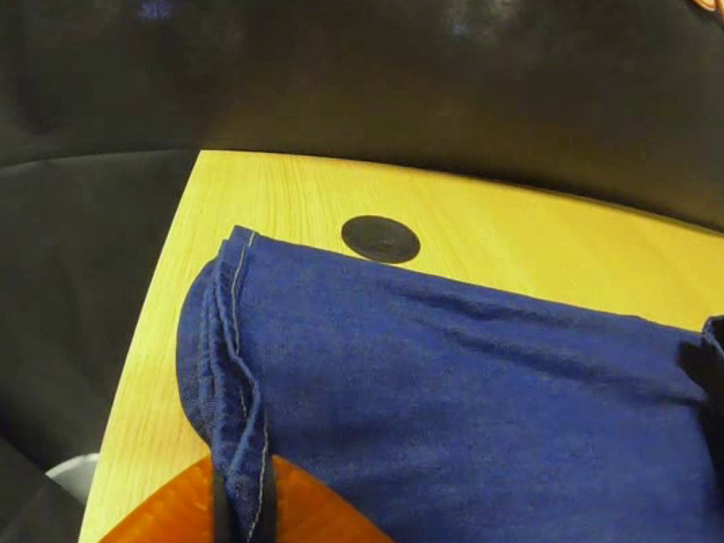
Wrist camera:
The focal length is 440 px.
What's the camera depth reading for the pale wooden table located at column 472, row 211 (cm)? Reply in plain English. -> I'd estimate 37.3 centimetres.
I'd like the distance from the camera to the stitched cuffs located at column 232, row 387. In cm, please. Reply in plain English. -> Around 16.0 centimetres.
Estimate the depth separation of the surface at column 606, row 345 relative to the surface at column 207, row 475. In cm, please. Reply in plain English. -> Around 12.0 centimetres, I think.
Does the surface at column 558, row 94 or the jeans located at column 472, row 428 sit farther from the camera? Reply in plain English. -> Farther: the surface at column 558, row 94
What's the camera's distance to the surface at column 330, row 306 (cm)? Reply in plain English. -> Its depth is about 21.6 centimetres.
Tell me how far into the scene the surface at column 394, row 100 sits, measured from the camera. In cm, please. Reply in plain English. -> Roughly 35.2 centimetres from the viewpoint.
